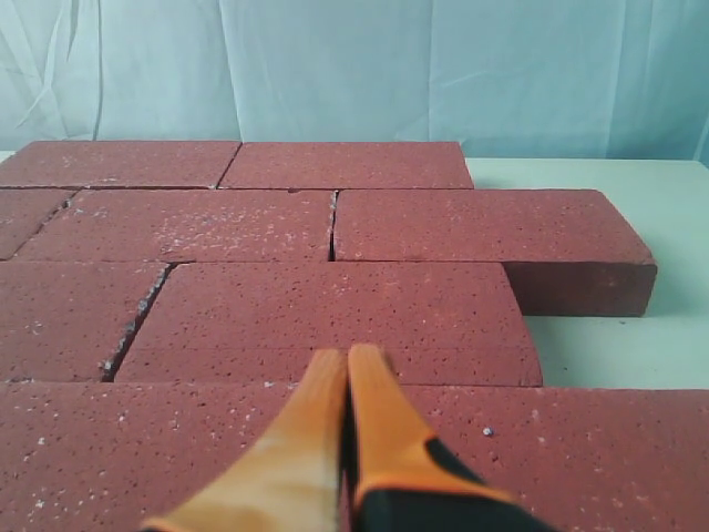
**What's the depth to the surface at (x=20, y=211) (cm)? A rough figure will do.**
Maybe 47 cm.

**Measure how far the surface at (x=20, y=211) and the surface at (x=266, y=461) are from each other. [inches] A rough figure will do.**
About 19 in, straight-line.

